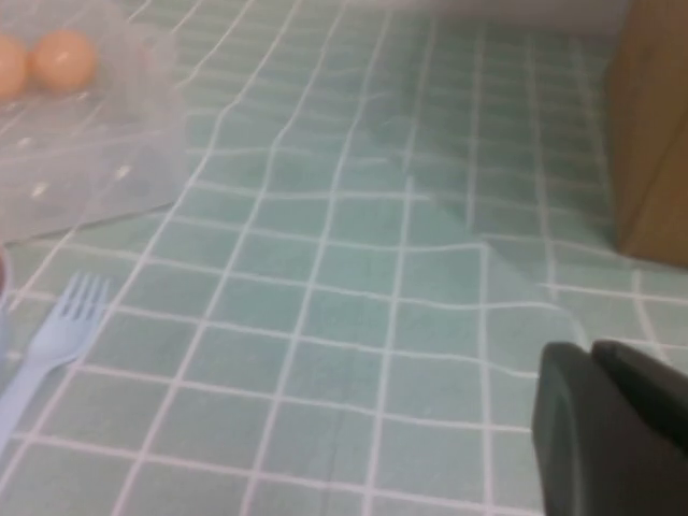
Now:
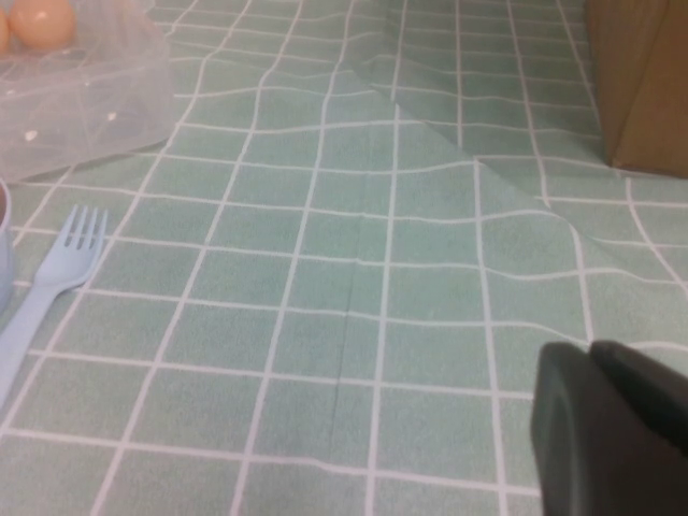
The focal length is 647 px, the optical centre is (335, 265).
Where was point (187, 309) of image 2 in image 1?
[180, 392]
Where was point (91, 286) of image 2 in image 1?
[84, 362]
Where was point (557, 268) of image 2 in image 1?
hidden
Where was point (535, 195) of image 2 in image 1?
[542, 282]
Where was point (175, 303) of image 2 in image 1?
[168, 386]
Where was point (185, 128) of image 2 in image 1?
[195, 188]
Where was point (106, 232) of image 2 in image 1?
[105, 302]
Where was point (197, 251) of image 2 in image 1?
[195, 326]
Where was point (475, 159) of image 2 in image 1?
[484, 241]
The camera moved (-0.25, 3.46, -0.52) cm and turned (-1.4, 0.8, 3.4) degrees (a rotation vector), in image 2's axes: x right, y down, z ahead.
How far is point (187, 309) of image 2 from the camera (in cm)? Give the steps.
Match in image 1: (180, 392)
Lens distortion: small
Corrected for the turn = (180, 392) rotated by (1.4, -0.8, -3.4) degrees = (179, 385)
Disparity in y = 385 - 309 = 76 px
Pixels from centre = 385 - 265 = 120 px
Depth = (focal length * move down - pixels from centre * move ahead) / disparity = (647 * 3.46 - 120 * (-0.52)) / 76 = (2238.62 - (-62.4)) / 76 = 2301.02 / 76 = 30.3 cm
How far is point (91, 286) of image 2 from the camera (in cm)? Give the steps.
Match in image 1: (84, 362)
Lens distortion: small
Corrected for the turn = (84, 362) rotated by (1.4, -0.8, -3.4) degrees = (80, 361)
Disparity in y = 361 - 286 = 75 px
Pixels from centre = 361 - 265 = 96 px
Depth = (focal length * move down - pixels from centre * move ahead) / disparity = (647 * 3.46 - 96 * (-0.52)) / 75 = (2238.62 - (-49.92)) / 75 = 2288.54 / 75 = 30.5 cm
